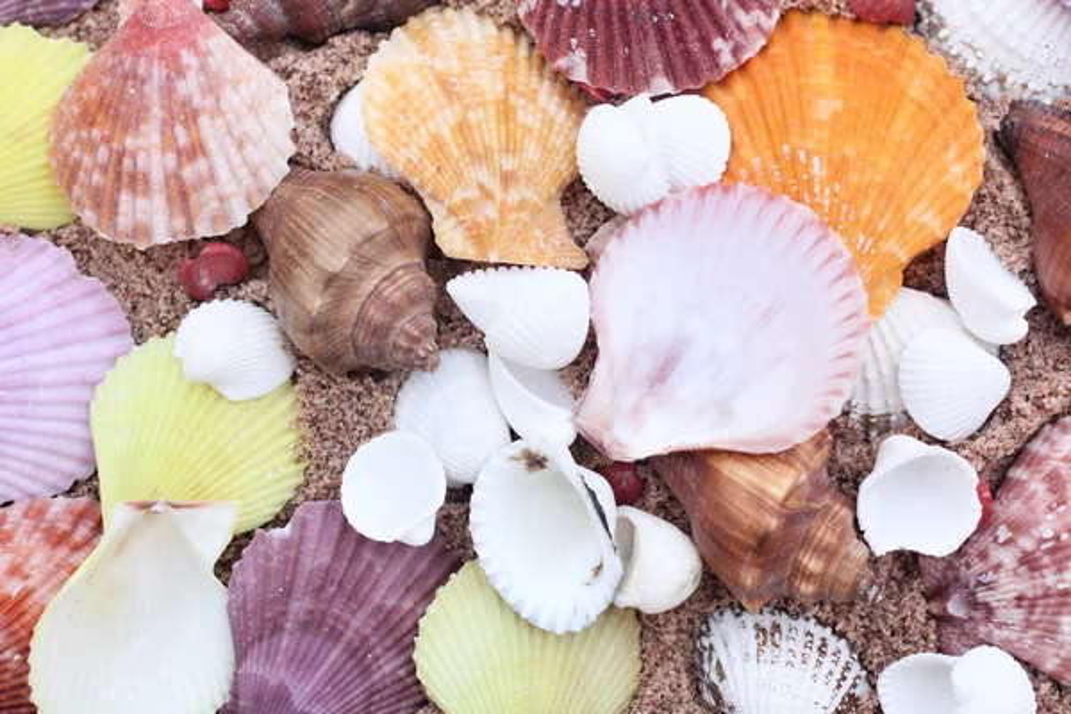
- How far is the seashell @ <846, 140> to the small white shell @ <527, 313>?
- 7.3 cm
- Please report the distance between the lens and the large pink shell @ <720, 327>.
- 33.3 cm
- For this image, determine the depth of the seashell @ <846, 140>.
- 33.6 cm
- Does the brown shell @ <772, 522> fall at a range of less than 10 cm from the camera? Write 1 for yes and 0 for no.
- 0
- How far away from the viewer does the white scallop shell @ <547, 536> sit?
- 33.3 cm
- So how far away from us is the small white shell @ <527, 313> in this picture?
- 32.3 cm
- What's the length of the vector from the brown shell @ <772, 522> to the white scallop shell @ <547, 536>?
- 4.5 cm
